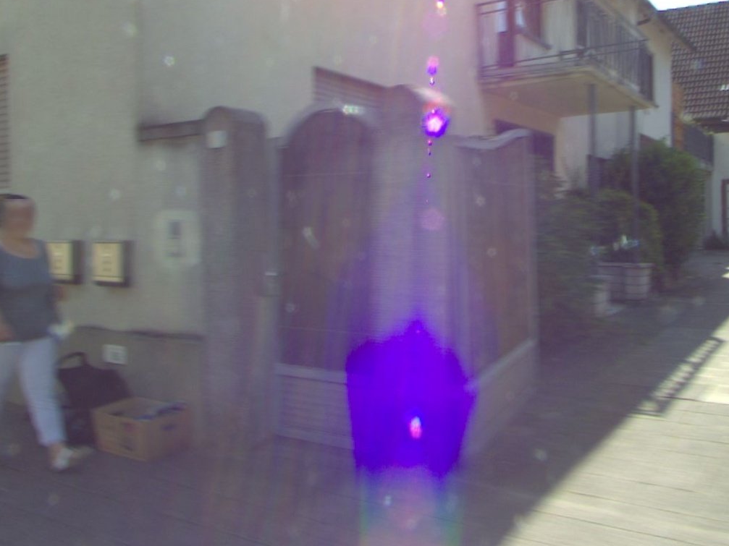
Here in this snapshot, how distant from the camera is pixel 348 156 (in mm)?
4251

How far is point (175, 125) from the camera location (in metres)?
5.28

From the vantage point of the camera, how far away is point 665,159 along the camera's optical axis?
1232cm

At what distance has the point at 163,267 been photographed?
16.3 feet

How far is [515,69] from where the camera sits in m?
10.3

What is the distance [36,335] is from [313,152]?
6.49ft

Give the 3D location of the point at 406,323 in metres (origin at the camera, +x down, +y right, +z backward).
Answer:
(0.25, 0.22, -3.75)

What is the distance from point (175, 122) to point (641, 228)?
339 inches

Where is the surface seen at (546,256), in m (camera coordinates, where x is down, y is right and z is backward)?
(-0.17, 1.93, -7.41)

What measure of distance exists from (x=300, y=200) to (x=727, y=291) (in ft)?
33.5

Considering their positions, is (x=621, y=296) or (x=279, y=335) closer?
(x=279, y=335)

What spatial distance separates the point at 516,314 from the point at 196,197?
236cm

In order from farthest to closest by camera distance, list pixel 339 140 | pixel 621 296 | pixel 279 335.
pixel 621 296 → pixel 279 335 → pixel 339 140

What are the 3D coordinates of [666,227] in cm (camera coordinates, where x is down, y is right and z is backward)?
(-78, 543, -1238)

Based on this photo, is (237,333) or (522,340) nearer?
(237,333)

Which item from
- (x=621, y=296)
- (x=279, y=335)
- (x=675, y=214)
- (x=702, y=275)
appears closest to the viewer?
(x=279, y=335)

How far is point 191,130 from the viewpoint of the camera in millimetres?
4651

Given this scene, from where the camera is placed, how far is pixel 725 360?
6693mm

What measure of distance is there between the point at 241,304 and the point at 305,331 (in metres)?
0.43

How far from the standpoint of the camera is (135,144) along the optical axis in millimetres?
5069

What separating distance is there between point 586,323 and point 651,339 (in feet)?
2.91

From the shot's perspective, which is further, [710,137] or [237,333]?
[710,137]

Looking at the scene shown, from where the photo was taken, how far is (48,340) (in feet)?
15.2
